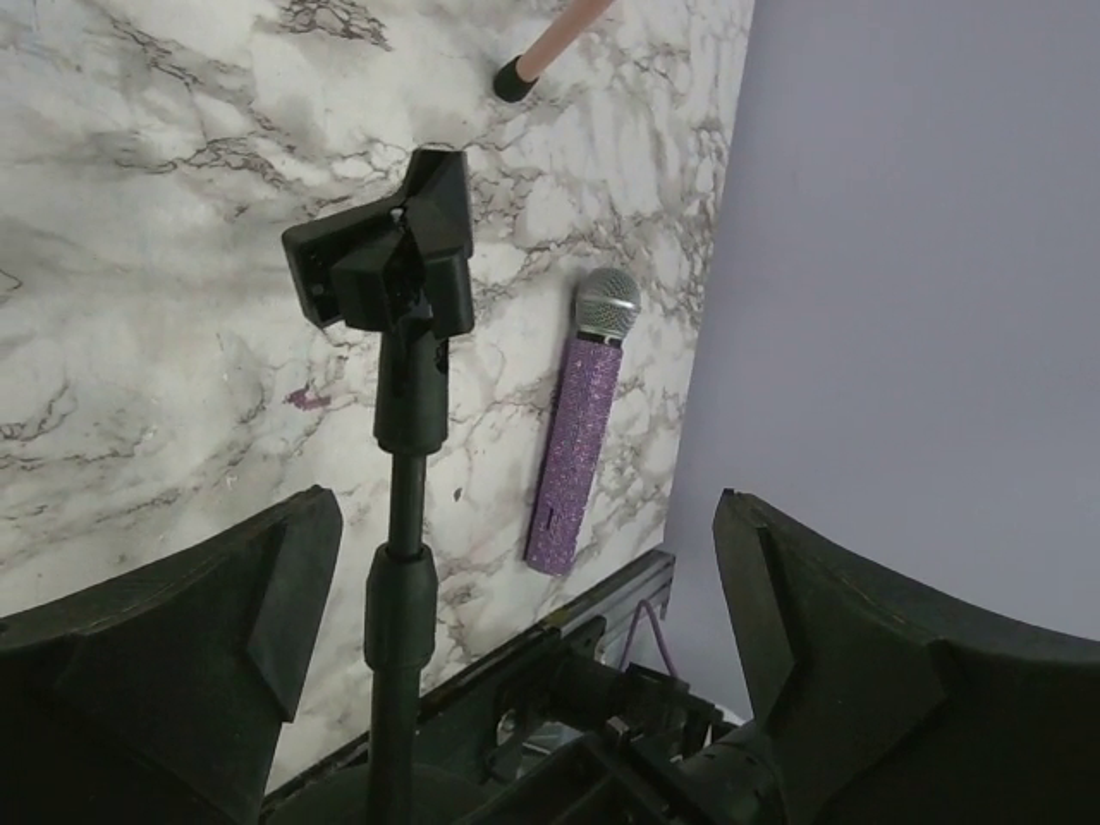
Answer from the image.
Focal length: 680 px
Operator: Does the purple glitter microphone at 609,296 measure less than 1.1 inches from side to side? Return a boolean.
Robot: False
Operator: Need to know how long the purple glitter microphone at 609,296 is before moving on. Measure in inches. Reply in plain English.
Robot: Around 9.3 inches, longest side.
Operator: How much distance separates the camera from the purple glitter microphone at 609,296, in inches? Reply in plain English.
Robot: Approximately 19.6 inches.
